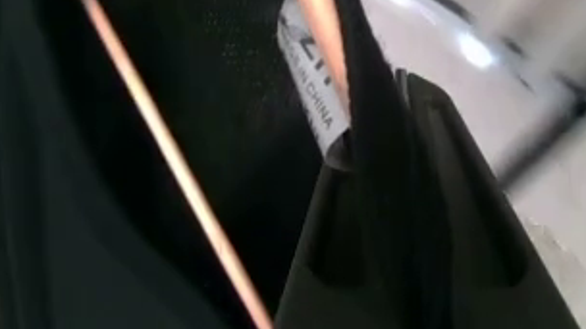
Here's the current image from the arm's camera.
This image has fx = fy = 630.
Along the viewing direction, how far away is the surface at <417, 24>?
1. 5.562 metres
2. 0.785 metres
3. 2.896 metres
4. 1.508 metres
4. 1.508 metres
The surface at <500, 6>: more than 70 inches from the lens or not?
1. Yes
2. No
2. No
